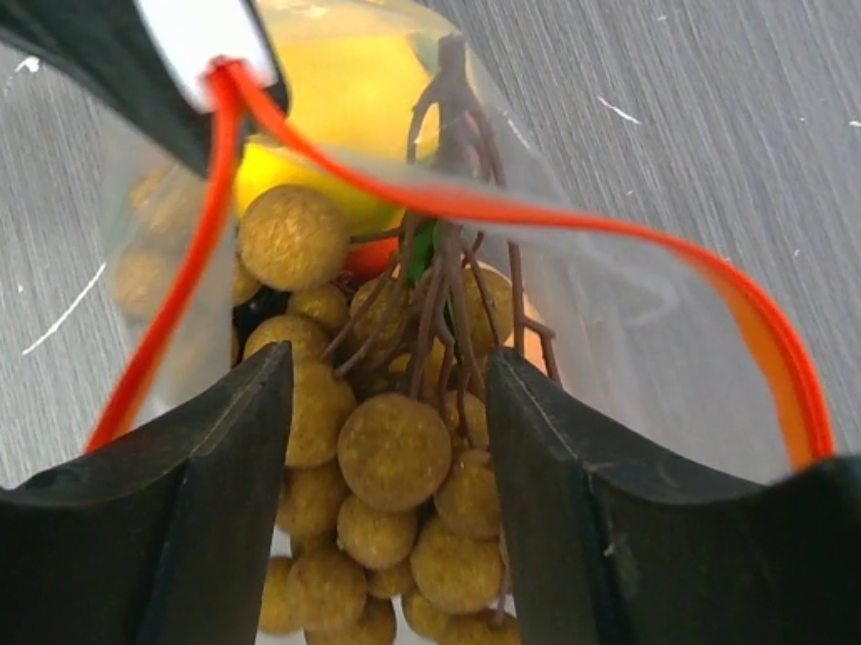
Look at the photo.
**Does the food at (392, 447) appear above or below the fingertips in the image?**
Below

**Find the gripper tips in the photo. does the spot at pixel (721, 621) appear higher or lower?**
Lower

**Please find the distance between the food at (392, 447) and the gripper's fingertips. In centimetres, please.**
Roughly 2.4 cm

